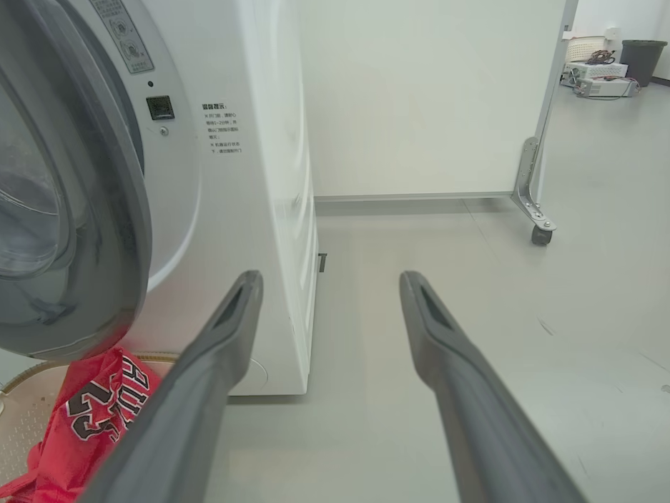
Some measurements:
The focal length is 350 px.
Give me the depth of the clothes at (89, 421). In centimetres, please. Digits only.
41.1
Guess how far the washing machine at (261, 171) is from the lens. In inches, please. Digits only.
13.0
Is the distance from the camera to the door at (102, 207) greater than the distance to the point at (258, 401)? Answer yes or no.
no
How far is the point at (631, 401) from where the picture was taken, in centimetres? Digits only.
55.3
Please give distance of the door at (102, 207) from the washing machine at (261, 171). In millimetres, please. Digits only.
140
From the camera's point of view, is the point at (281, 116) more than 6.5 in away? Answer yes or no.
yes
